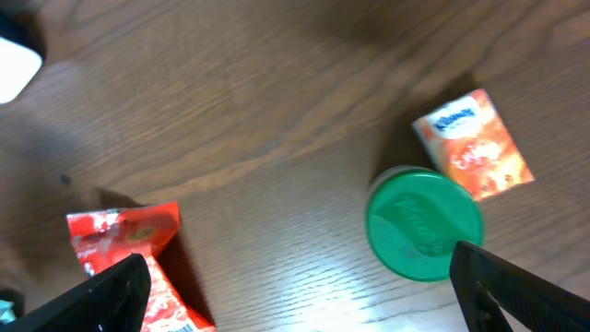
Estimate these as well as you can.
Q1. Gripper shoves the green lid sideways, camera view: which way does it go, right or left?
A1. right

Q2. Would a small rightward step of the gripper, as seen by the wrist camera, shrink its side-to-side gap to the green lid?
A2. yes

Q3. To hold on to the orange Kleenex pack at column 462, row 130 for as long as possible while panning, which way should the camera go, left or right?
A3. right

Q4. If a banner gradually covered the image from the bottom up, which of the orange Kleenex pack or the green lid would be hidden first?
A4. the green lid

Q5. If I widen the canvas only on the side where the orange Kleenex pack lies relative to the gripper, do I extend the left or right edge?
A5. right

